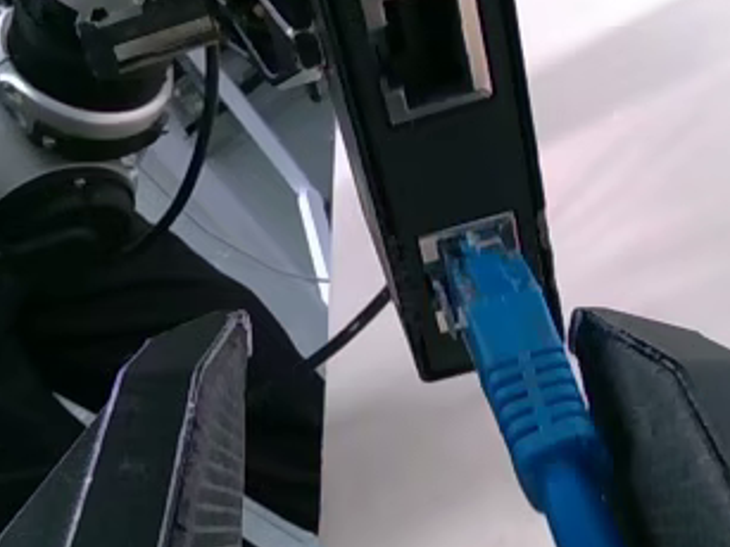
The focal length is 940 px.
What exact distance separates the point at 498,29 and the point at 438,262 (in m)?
0.030

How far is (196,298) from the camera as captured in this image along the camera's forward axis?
2.905ft

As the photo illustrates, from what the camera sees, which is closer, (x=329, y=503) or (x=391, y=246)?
(x=391, y=246)

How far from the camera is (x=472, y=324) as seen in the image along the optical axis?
10.5cm

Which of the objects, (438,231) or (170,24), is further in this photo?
(170,24)

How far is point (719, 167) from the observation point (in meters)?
0.334

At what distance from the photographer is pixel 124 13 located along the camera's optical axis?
11.01 inches

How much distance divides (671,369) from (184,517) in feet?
0.133

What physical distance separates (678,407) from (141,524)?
0.041m

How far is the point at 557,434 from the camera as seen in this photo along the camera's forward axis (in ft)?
0.269

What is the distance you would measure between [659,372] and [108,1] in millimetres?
241

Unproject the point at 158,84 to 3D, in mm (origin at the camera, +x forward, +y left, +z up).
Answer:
(326, 72, 66)

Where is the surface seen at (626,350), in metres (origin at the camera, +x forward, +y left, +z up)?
(0.086, -0.024, -0.007)

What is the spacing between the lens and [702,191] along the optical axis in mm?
330

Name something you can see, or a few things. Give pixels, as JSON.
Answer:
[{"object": "cable", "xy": [552, 434]}]

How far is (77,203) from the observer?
0.322 metres

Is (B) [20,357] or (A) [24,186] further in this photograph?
(B) [20,357]

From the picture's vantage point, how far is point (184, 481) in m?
0.067
